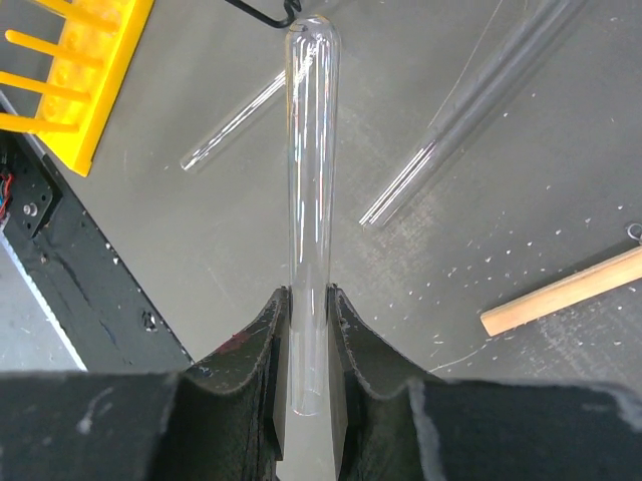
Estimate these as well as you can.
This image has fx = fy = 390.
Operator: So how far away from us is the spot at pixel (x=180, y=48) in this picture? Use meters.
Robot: From the viewpoint of this photo, the spot at pixel (x=180, y=48) is 0.31 m away.
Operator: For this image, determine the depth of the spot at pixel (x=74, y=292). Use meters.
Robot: Seen from the camera, the spot at pixel (x=74, y=292) lies at a depth of 0.39 m.
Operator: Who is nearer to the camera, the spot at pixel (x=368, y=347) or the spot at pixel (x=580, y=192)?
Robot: Checking the spot at pixel (x=368, y=347) against the spot at pixel (x=580, y=192), the one with less depth is the spot at pixel (x=368, y=347).
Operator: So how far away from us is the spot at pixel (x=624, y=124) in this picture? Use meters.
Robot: The spot at pixel (x=624, y=124) sits 0.20 m from the camera.
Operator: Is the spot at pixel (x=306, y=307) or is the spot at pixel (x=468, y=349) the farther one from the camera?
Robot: Between the spot at pixel (x=306, y=307) and the spot at pixel (x=468, y=349), the more distant from the lens is the spot at pixel (x=468, y=349).
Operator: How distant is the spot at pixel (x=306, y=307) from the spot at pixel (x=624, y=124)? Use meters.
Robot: The segment joining the spot at pixel (x=624, y=124) and the spot at pixel (x=306, y=307) has a length of 0.19 m.
